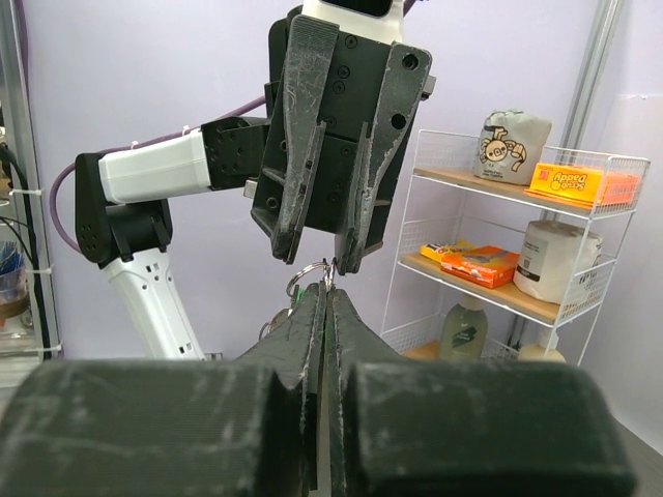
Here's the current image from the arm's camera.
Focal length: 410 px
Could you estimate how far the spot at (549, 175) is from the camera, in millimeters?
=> 591 millimeters
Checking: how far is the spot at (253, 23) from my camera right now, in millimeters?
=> 629 millimeters
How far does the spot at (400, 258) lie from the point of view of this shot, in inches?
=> 30.9 inches
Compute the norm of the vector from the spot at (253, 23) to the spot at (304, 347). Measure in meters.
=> 0.667 meters
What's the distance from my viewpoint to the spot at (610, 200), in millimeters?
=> 551 millimeters
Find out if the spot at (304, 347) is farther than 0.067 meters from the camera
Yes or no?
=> yes
